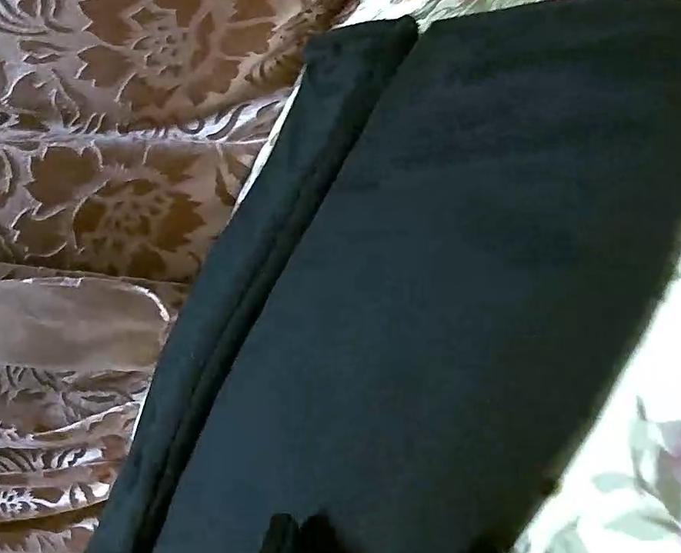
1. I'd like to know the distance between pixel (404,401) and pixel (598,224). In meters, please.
0.065 meters
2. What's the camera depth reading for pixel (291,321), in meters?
0.187 meters
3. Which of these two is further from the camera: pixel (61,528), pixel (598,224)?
pixel (61,528)
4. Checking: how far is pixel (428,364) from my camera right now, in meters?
0.116 meters
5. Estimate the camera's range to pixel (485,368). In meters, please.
0.102 meters
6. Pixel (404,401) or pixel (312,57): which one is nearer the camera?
pixel (404,401)
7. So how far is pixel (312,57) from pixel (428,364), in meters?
0.239 meters
